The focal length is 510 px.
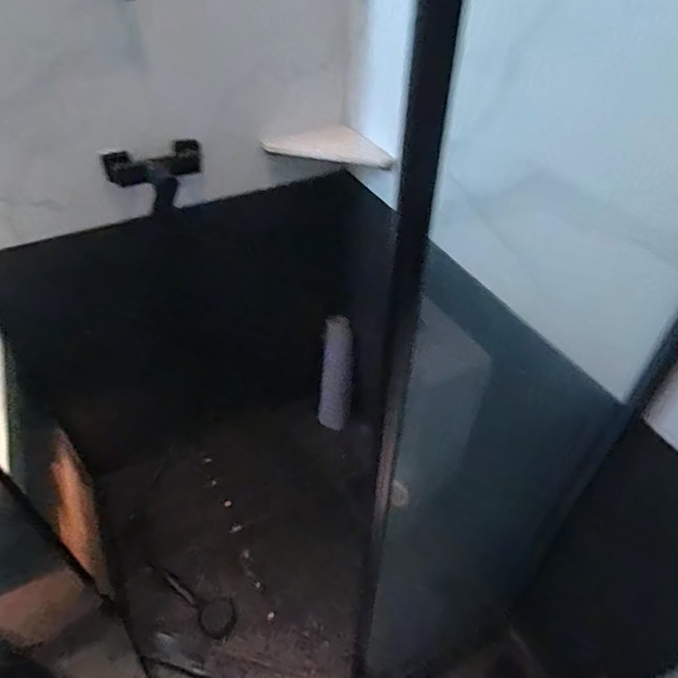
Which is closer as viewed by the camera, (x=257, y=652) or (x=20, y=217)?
(x=20, y=217)

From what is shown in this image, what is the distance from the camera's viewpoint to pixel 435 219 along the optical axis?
1054 millimetres

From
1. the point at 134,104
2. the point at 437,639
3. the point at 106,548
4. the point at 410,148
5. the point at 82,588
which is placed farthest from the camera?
the point at 106,548

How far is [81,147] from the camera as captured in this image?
1075 millimetres

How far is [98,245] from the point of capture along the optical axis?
129.5 cm

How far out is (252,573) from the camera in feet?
5.113

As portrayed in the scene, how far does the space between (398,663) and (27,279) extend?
138.9 cm

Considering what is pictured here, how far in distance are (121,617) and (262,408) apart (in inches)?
28.41

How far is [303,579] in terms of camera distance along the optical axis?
1.520 m

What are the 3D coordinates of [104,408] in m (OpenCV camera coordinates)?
(-0.708, 0.211, 1.537)

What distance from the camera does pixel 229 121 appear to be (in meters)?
1.205

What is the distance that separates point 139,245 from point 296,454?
0.827m

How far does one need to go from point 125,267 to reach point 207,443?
2.043 ft

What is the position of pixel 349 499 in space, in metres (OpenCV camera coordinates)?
(0.032, 0.505, 1.605)

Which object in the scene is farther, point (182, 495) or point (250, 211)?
point (182, 495)

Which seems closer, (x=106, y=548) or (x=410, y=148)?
(x=410, y=148)

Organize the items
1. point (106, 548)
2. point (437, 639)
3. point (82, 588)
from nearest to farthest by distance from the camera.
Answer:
point (82, 588) → point (437, 639) → point (106, 548)

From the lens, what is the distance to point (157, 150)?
1.144 metres

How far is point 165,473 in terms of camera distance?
162.1 cm

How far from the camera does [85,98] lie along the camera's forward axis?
102.3cm

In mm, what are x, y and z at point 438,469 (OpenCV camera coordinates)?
(274, 358, 1397)

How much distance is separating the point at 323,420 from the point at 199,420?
1.360 ft

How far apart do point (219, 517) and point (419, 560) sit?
25.35 inches
